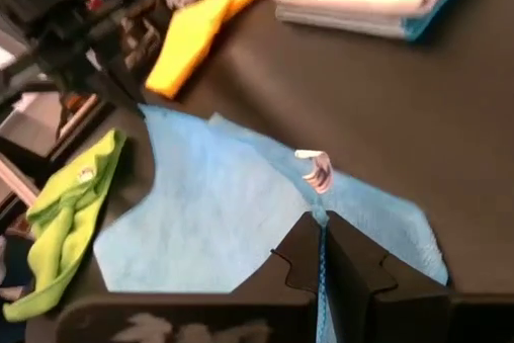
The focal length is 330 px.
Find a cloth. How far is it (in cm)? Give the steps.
Pixel: (64, 211)
Edges: (26, 318), (85, 151)
Apparent size = √((85 - 26)² + (318 - 151)²) = 177 px
Actual size ≈ 22.7 cm
Distance from the camera = focal length · actual size / apparent size = 330 · 22.7 / 177 = 42.3 cm
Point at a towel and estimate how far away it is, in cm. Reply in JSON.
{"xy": [392, 11], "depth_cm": 24.7}
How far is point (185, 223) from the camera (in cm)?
30.4
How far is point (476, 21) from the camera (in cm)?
22.8
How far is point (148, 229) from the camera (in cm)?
33.3
